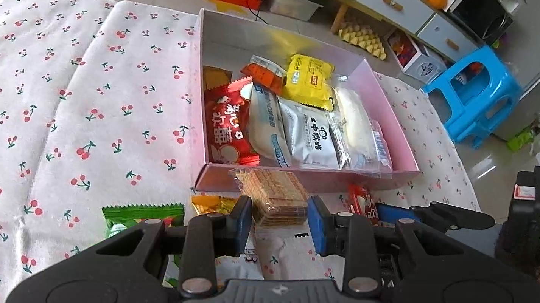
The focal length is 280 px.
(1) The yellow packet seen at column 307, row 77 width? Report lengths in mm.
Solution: 53 millimetres wide.
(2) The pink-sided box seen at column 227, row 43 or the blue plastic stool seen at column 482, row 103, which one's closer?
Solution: The pink-sided box, it seems.
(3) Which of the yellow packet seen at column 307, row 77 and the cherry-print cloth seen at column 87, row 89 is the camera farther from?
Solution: The yellow packet is further.
